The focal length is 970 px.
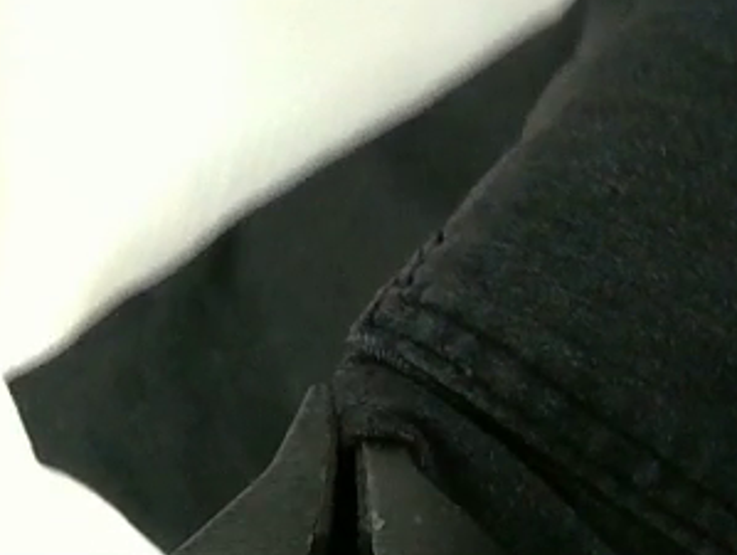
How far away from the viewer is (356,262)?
29.1 centimetres

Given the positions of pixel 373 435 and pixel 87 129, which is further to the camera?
pixel 87 129

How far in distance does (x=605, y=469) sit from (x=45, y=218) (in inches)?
11.33

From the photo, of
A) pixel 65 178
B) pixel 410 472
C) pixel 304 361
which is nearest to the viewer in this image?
pixel 410 472

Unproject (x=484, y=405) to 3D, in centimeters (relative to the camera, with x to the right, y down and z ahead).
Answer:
(1.6, 1.8, 13.3)

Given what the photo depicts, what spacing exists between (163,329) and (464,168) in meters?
0.111

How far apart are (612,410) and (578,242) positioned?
0.027 m

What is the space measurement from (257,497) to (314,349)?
19.2 cm

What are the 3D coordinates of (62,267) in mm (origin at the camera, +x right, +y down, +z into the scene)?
(-115, -4, 362)

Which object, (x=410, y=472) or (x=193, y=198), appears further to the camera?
(x=193, y=198)

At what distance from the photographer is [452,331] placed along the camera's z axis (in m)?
0.141

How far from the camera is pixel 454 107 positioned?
283mm

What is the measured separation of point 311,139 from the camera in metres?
0.312

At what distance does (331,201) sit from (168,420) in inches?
3.48

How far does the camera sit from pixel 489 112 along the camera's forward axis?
27.8 centimetres

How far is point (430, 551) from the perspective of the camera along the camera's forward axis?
0.086 m

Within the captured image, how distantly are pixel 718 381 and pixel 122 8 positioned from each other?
281 mm

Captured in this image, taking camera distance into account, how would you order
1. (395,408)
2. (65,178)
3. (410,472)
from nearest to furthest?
(410,472), (395,408), (65,178)

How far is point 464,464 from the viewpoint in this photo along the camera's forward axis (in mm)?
130

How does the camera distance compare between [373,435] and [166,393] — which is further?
[166,393]

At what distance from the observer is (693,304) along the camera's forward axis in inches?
5.46

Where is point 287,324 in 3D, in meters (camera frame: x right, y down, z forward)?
(-0.025, 0.015, 0.299)

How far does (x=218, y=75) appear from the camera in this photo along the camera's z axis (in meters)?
0.330
